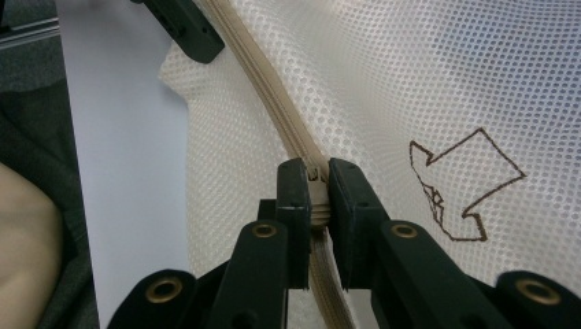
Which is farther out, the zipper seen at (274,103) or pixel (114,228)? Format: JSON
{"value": "pixel (114,228)"}
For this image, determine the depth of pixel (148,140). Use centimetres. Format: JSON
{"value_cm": 18.5}
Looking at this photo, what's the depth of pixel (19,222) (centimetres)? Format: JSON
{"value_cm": 21.1}
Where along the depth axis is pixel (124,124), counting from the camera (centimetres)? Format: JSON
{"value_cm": 18.9}
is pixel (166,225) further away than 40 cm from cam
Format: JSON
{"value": false}
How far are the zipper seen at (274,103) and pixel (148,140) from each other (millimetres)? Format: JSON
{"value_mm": 112}
